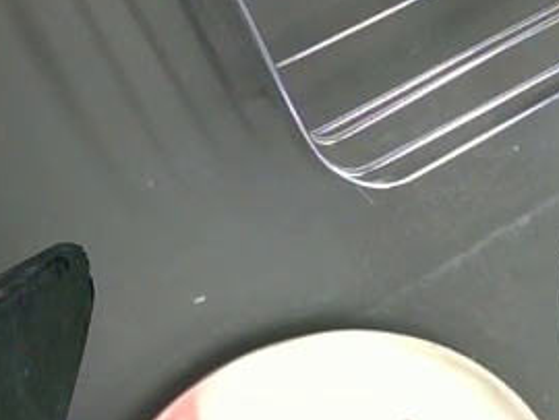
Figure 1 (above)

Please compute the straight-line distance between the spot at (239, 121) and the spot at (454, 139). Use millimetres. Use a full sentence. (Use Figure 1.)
The spot at (239, 121) and the spot at (454, 139) are 92 mm apart.
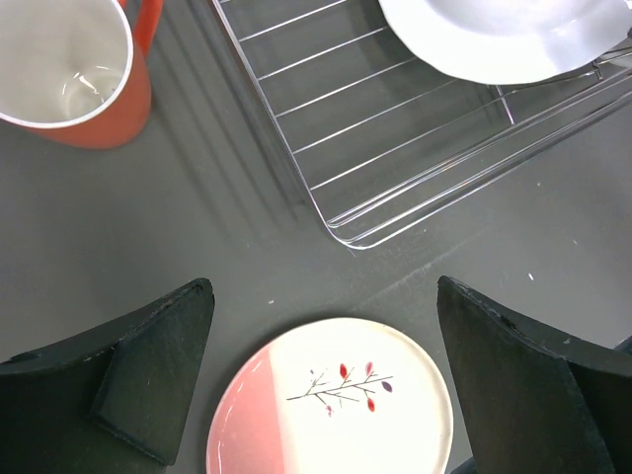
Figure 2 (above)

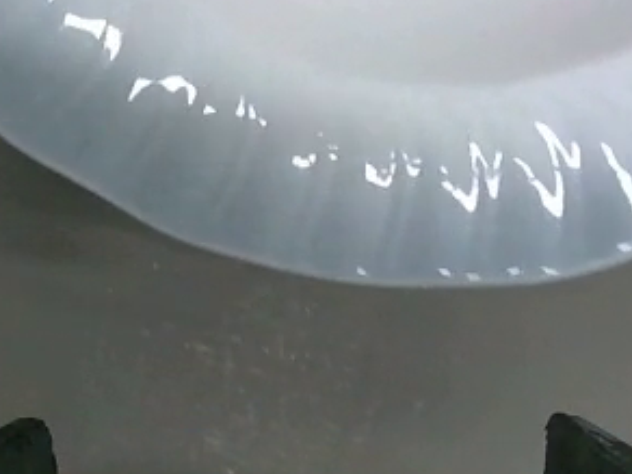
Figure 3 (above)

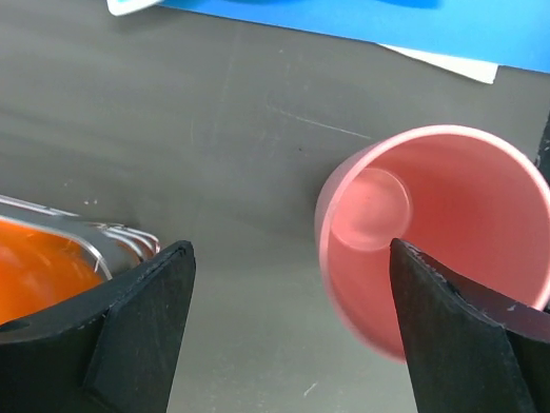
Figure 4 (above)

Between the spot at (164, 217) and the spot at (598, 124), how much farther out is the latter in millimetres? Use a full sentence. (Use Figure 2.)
The front-to-back separation from the spot at (164, 217) back to the spot at (598, 124) is 94 mm.
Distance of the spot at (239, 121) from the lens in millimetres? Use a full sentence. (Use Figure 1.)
The spot at (239, 121) sits 318 mm from the camera.
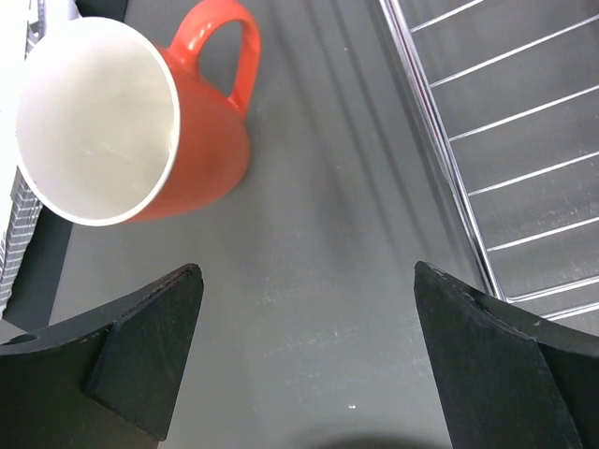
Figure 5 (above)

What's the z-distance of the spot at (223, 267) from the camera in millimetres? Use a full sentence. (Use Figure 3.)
The z-distance from the camera to the spot at (223, 267) is 181 mm.
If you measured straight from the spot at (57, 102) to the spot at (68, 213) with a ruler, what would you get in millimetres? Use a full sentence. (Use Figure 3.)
The 3D distance between the spot at (57, 102) and the spot at (68, 213) comes to 48 mm.
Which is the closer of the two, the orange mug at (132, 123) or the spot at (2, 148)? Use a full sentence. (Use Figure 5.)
Weighing the orange mug at (132, 123) against the spot at (2, 148) for camera distance, the nearer is the orange mug at (132, 123).
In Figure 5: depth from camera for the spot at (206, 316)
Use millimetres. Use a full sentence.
The depth of the spot at (206, 316) is 256 mm.
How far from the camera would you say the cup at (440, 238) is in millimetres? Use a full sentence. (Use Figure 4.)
The distance between the lens and the cup at (440, 238) is 187 mm.
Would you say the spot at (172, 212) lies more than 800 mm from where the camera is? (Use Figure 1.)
no
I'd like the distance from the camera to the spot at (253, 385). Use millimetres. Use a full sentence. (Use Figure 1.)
The depth at the spot at (253, 385) is 318 mm.
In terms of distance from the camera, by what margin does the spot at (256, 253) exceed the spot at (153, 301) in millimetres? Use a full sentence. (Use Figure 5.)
The distance from the camera to the spot at (256, 253) exceeds that to the spot at (153, 301) by 140 mm.
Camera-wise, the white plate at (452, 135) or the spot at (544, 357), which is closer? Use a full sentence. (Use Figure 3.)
The white plate at (452, 135) and the spot at (544, 357) differ in depth, and the closer of them is the white plate at (452, 135).
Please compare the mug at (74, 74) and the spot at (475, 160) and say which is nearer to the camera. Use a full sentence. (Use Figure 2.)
Comparing how far the mug at (74, 74) and the spot at (475, 160) are from the camera, the nearer is the mug at (74, 74).
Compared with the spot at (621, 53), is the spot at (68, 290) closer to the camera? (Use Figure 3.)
no
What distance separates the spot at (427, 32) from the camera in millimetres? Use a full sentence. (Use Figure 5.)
The spot at (427, 32) sits 207 mm from the camera.
